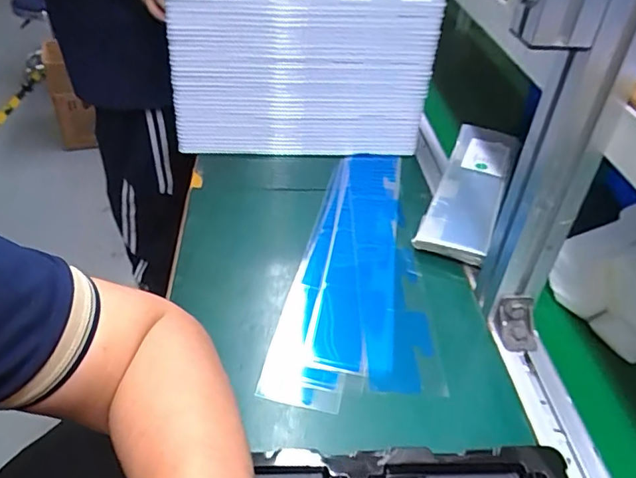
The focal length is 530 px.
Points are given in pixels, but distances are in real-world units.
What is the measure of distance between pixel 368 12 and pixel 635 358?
1.479 ft

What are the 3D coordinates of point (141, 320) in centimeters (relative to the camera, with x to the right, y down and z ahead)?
(-12.2, 5.7, 36.2)

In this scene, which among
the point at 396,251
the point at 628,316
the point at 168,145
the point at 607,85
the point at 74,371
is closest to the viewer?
the point at 74,371

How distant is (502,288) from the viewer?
488 millimetres

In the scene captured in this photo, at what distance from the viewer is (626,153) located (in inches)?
15.04

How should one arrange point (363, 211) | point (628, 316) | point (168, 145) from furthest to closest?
point (168, 145) → point (363, 211) → point (628, 316)

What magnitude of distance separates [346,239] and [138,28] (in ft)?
1.719

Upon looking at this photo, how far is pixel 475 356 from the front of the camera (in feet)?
1.573

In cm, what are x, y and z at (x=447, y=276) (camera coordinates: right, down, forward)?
(13.8, 3.9, 57.4)

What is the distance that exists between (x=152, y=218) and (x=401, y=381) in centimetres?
92.6

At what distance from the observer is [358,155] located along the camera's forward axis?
2.402ft

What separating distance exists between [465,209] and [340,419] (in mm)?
288

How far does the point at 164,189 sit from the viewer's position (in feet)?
3.835

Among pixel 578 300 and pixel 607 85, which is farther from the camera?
pixel 578 300

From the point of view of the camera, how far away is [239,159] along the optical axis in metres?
0.721

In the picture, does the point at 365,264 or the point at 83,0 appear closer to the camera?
the point at 365,264

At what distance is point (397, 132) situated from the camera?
736mm

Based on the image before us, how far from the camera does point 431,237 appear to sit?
22.39 inches

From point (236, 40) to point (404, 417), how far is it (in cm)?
46.9

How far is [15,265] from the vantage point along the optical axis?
0.971 ft

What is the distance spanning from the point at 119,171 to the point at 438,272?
2.686ft

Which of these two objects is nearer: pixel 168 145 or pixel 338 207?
pixel 338 207

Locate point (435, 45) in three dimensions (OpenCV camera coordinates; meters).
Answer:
(0.144, -0.238, 0.660)
